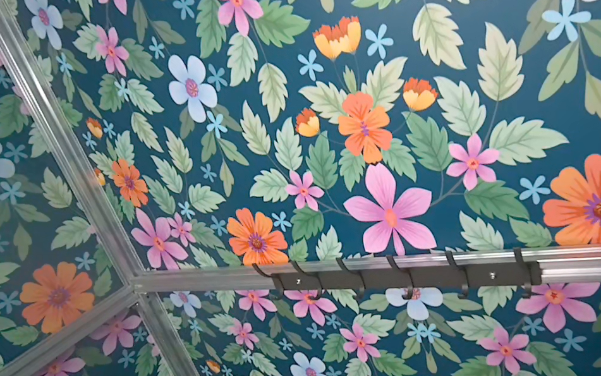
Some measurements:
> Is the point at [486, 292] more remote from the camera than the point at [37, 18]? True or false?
False
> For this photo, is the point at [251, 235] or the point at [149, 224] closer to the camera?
point at [251, 235]
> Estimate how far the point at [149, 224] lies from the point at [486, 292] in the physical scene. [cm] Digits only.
62.2
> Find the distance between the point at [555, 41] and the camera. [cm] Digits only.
39.0
